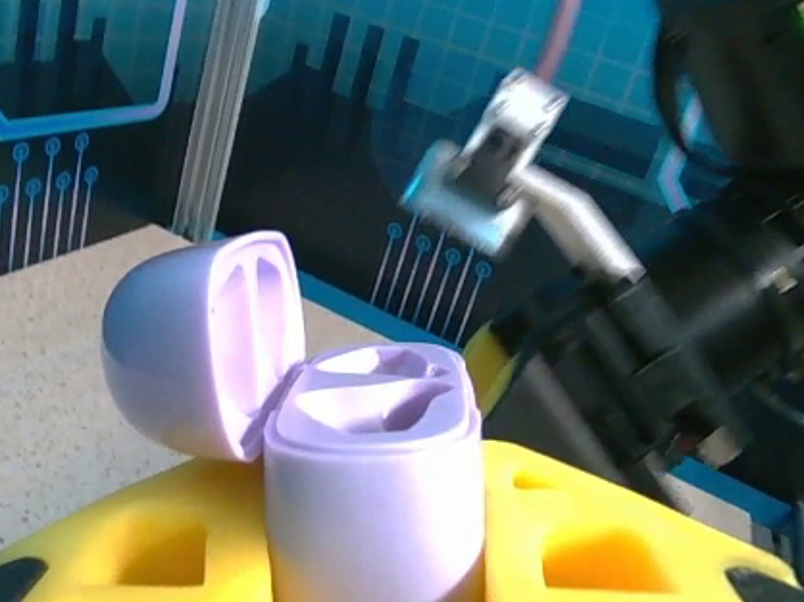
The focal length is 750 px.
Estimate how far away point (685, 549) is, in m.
0.065
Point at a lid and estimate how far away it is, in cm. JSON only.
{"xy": [204, 324], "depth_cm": 7.1}
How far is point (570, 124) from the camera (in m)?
0.742
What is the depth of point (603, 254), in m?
0.235
